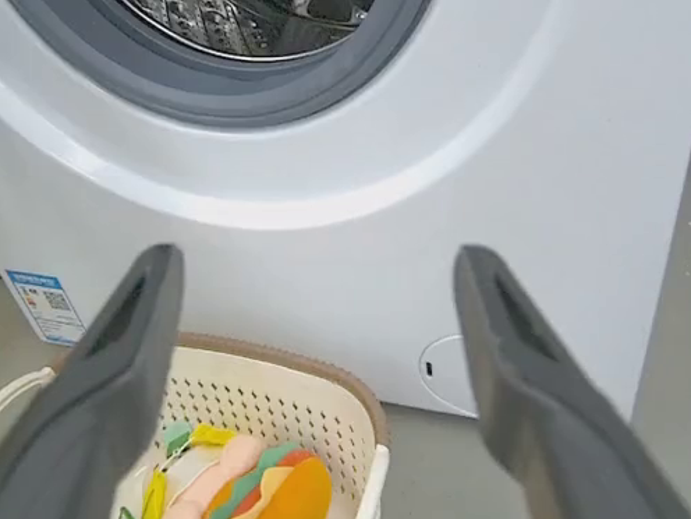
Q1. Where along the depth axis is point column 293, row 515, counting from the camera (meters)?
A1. 0.525m from the camera.

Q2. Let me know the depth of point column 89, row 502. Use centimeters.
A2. It's roughly 7.4cm from the lens.

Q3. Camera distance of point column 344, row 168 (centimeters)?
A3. Estimated at 49.1cm.

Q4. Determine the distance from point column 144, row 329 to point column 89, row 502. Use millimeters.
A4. About 24mm, straight-line.

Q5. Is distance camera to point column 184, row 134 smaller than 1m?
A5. Yep.

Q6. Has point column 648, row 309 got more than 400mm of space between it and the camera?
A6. Yep.

